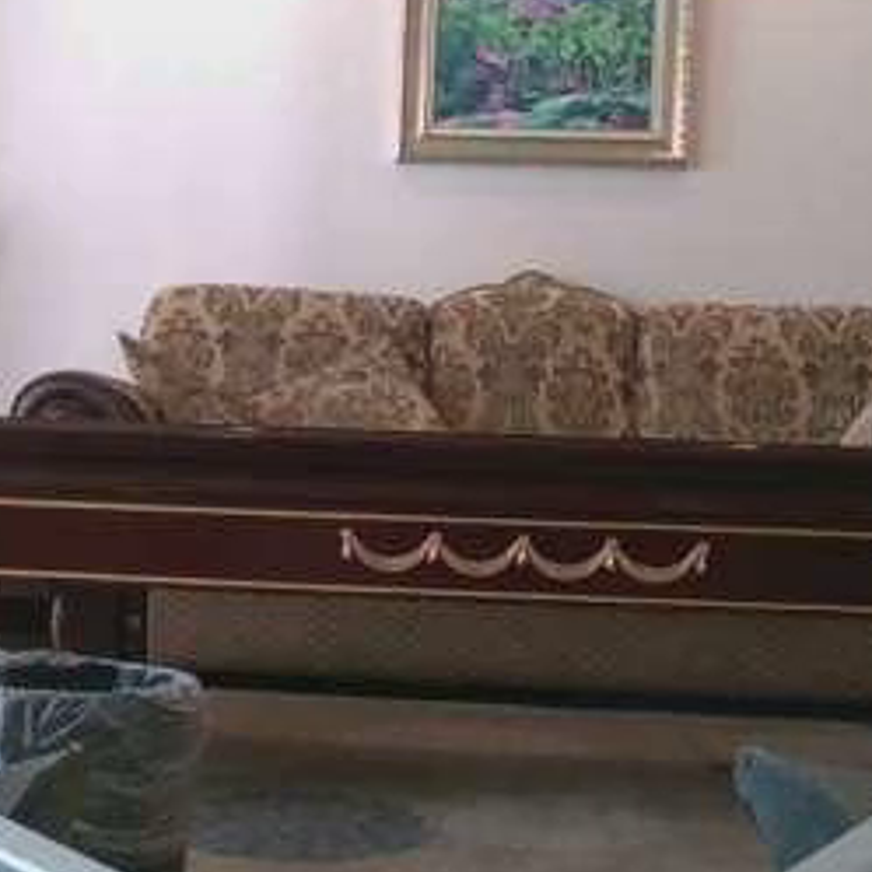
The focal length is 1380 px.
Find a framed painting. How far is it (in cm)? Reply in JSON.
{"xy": [548, 40], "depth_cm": 379.7}
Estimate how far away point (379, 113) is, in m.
3.85
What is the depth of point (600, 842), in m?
1.73
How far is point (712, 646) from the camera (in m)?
2.79
